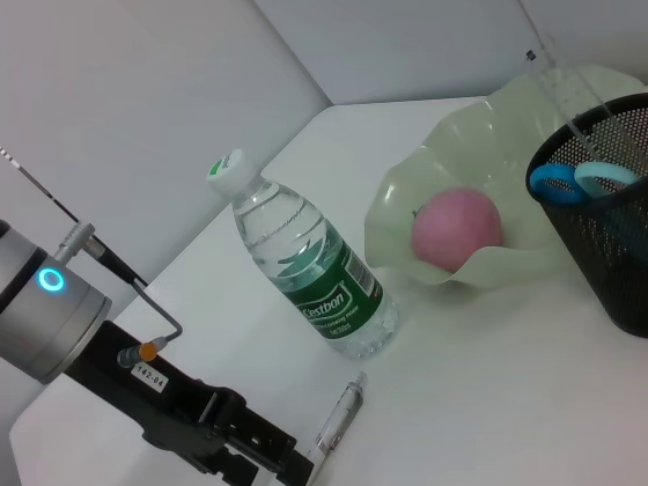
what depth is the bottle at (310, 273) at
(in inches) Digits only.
18.9
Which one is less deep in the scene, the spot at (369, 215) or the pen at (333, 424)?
pen at (333, 424)
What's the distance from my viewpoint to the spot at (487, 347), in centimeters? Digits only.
45.1
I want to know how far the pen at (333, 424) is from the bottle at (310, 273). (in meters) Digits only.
0.104
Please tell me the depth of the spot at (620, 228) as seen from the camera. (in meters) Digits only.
0.332
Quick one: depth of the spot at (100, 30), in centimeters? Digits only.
85.9
